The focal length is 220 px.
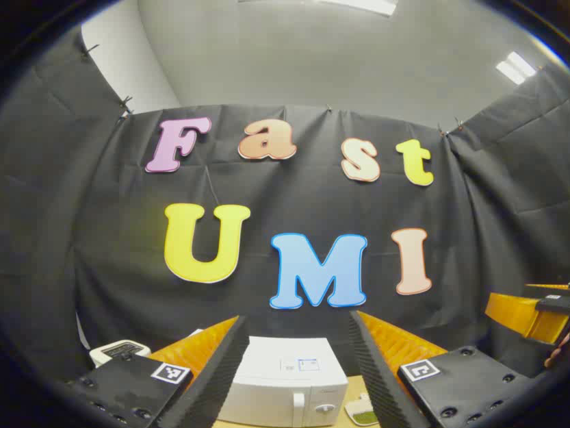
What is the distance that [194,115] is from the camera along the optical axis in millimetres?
993

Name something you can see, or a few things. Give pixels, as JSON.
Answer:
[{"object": "closed microwave oven", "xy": [284, 385]}]

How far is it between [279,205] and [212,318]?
0.557 meters

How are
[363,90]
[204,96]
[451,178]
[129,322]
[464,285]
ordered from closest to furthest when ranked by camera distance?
1. [129,322]
2. [464,285]
3. [451,178]
4. [363,90]
5. [204,96]

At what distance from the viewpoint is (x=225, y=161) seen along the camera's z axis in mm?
906

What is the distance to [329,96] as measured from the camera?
6.970ft

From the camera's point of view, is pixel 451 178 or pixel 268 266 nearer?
pixel 268 266

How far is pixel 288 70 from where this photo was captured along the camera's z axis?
1848 millimetres

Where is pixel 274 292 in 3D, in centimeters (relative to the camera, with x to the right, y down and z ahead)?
(-3.9, 32.2, 75.0)

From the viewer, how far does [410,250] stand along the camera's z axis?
807mm

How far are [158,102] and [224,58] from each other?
89.9 cm

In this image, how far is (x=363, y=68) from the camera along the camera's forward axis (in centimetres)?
166.5

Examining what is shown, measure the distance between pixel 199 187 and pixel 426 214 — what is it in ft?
3.376

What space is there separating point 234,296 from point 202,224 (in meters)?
0.329

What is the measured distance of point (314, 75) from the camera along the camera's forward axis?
1879 millimetres

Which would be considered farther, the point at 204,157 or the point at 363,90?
the point at 363,90

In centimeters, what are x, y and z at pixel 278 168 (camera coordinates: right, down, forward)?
(-3.0, -21.8, 89.8)

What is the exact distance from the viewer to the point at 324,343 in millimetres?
555
